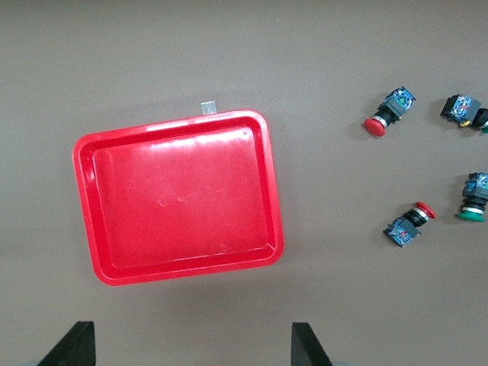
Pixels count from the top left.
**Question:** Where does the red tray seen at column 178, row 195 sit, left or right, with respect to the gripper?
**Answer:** Left!

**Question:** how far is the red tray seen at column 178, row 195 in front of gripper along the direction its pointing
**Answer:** Something like 17.0in.

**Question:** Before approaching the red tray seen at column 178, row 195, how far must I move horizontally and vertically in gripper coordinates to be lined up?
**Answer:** Move the gripper 2.2in to the left and 1.5in up.

